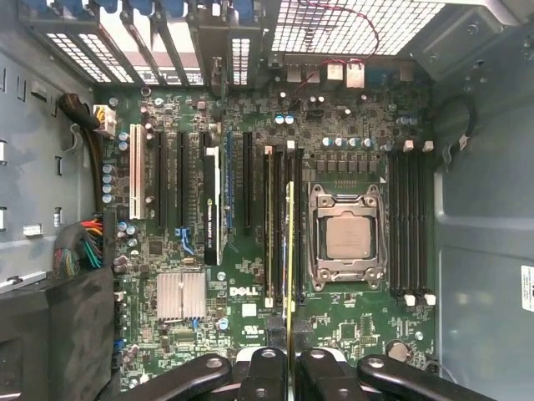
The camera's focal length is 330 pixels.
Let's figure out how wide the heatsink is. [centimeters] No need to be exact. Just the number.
4
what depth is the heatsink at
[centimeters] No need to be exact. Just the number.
30
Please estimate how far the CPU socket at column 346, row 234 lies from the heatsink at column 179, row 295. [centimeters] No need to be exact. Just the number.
17
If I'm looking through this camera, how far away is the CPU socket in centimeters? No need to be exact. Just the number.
32
